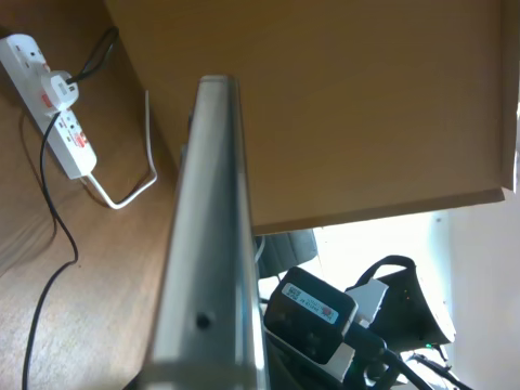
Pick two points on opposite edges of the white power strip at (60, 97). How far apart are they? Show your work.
Physical size ≈ 7.1 cm
Endpoints: (32, 114), (77, 88)
Size in the image = √((77 - 32)² + (114 - 88)²) = 52 px
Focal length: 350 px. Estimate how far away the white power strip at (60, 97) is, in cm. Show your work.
Distance from the camera = focal length · physical size / size in the image = 350 · 7.1 / 52 = 47.8 cm
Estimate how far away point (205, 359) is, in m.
0.061
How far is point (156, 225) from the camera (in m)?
0.772
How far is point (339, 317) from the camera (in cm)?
18.1
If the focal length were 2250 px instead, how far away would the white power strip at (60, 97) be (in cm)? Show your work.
Distance from the camera = focal length · physical size / size in the image = 2250 · 7.1 / 52 = 307.2 cm
